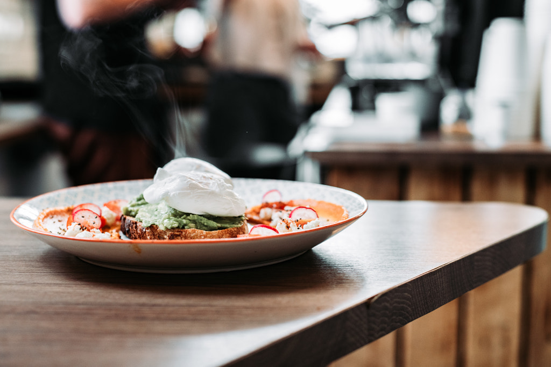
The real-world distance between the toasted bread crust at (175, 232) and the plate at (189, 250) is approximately 52 mm.
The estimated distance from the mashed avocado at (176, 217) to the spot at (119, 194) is 184 mm.
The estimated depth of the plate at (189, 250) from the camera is 535 mm.
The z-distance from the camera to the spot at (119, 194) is 760 mm.
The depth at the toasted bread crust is 583 mm.
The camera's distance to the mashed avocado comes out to 594 mm.
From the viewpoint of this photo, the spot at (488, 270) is 635 mm away.
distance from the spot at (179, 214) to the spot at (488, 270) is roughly 254 mm
